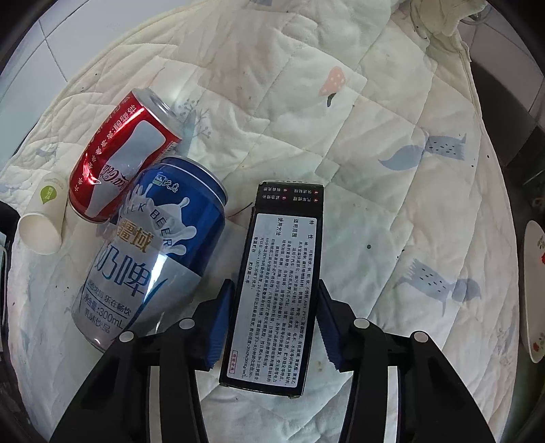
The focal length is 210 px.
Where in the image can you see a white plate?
(535,293)

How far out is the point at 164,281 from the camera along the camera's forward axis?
8.4 cm

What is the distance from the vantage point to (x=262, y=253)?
11.6 centimetres

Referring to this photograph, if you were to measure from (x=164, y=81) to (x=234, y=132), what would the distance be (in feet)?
0.338

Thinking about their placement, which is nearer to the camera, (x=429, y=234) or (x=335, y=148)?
(x=429, y=234)

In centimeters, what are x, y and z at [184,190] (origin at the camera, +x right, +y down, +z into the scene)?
(-4.2, -2.0, 9.3)

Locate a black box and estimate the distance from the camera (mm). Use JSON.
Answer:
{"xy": [278, 283], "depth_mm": 108}

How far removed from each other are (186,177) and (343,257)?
0.104 metres

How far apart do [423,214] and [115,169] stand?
229 millimetres

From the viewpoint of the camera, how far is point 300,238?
116 millimetres

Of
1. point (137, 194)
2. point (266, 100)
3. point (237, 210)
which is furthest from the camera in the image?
point (237, 210)

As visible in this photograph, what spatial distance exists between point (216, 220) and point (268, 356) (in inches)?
2.96

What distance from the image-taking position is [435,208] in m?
0.123

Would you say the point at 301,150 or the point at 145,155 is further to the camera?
the point at 301,150

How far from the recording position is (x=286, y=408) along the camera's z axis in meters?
0.093

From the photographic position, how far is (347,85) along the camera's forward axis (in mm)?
120

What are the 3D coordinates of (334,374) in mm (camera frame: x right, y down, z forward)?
(38, 86, 101)

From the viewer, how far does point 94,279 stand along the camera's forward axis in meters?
0.069

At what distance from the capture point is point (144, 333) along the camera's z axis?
8.1 cm

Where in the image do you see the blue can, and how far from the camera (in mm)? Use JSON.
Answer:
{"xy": [150, 249], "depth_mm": 81}
